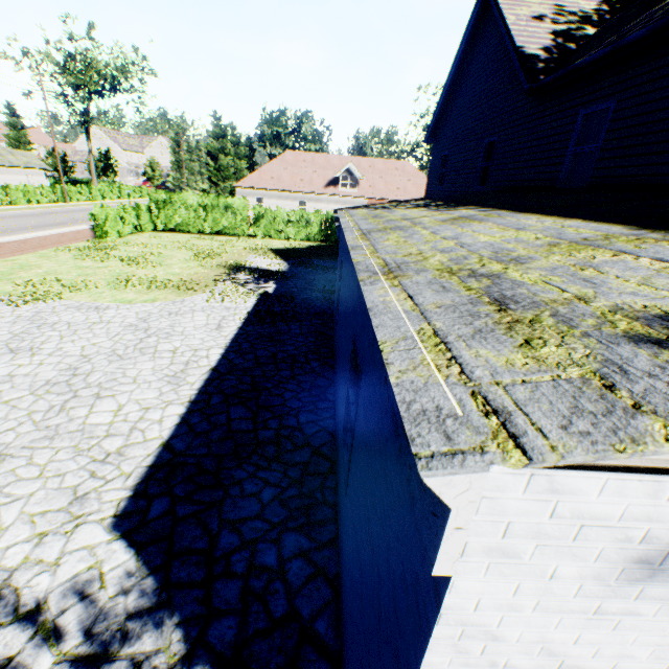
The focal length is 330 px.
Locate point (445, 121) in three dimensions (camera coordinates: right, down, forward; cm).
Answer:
(543, -1037, 1631)

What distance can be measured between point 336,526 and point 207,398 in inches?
145

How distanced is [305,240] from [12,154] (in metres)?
44.7

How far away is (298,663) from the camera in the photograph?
311cm

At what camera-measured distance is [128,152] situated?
7956 centimetres

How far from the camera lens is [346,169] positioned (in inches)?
1479

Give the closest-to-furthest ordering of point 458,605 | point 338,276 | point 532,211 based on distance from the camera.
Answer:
point 458,605 → point 532,211 → point 338,276

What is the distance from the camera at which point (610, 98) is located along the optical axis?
21.7 ft

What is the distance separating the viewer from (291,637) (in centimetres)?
328

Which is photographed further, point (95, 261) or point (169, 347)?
point (95, 261)

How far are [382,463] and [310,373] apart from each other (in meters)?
6.06

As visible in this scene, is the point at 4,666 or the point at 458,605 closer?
the point at 458,605

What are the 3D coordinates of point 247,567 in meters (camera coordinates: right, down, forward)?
(-1.00, 2.67, 3.85)

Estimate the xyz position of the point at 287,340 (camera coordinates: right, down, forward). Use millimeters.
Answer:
(-1328, 164, 9547)

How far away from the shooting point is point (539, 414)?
91 cm

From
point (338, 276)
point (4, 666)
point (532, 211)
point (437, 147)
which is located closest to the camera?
point (4, 666)

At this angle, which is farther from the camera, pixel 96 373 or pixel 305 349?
pixel 305 349

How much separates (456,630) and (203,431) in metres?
5.56

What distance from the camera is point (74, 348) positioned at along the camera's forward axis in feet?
26.7

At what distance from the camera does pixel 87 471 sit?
4871mm

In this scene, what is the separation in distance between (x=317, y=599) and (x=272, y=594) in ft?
1.60

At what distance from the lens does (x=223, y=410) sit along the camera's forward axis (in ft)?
21.1

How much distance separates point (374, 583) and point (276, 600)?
232 cm
